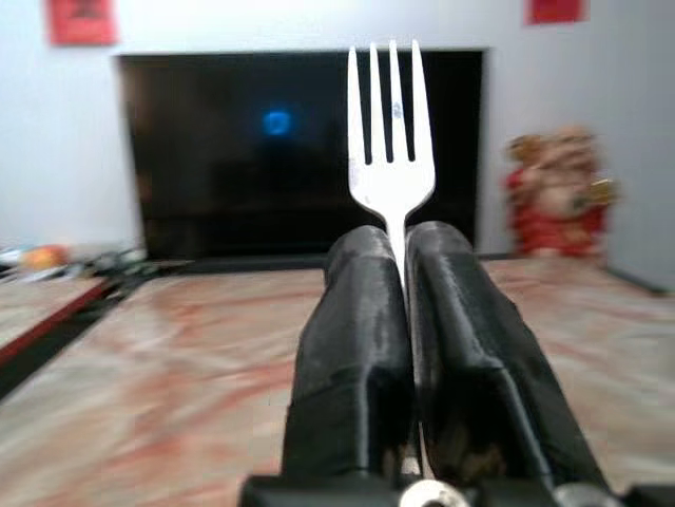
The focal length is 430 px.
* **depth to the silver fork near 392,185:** 0.11 m
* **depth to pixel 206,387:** 0.52 m
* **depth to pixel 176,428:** 0.44 m
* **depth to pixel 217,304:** 0.81 m
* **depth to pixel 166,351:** 0.61 m
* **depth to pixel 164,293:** 0.88 m
